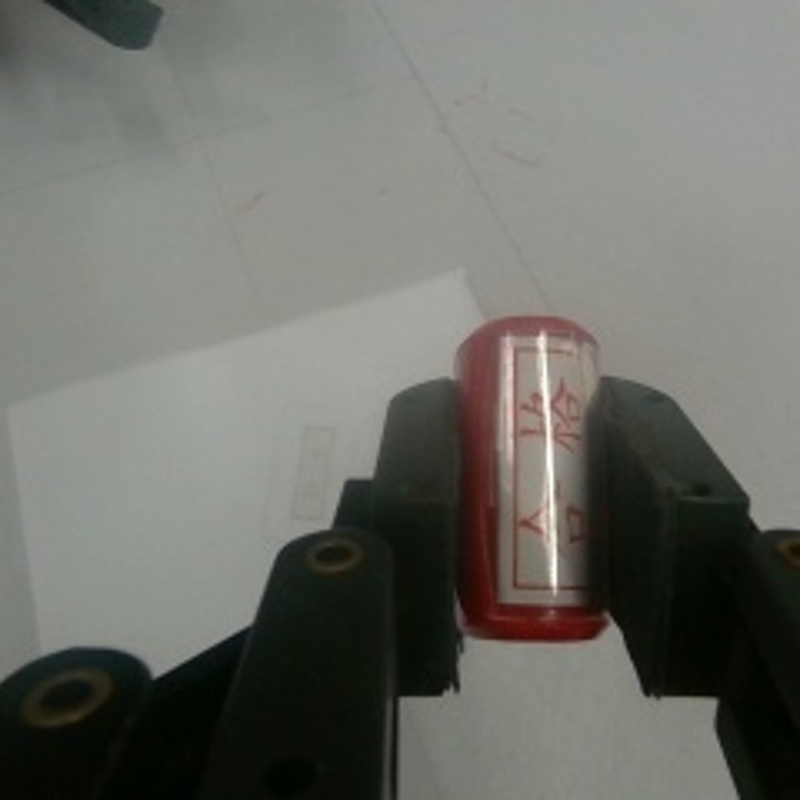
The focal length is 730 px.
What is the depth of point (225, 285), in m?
0.251
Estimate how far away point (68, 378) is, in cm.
23.4
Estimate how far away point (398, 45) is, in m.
0.309
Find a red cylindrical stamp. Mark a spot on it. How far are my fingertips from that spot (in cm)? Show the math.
Where the fingertips would meet: at (519, 441), depth ≈ 11.2 cm
Red cylindrical stamp: at (528, 591), depth ≈ 8.7 cm
Ahead = object depth - fingertip depth = 8.7 - 11.2 = -2.5 cm
Right of the fingertips ≈ -0.1 cm
Down from the fingertips ≈ 1.7 cm
Total distance = sqrt(ahead^2 + right^2 + down^2) = sqrt((-2.5)^2 + (-0.1)^2 + 1.7^2) = 3.0 cm
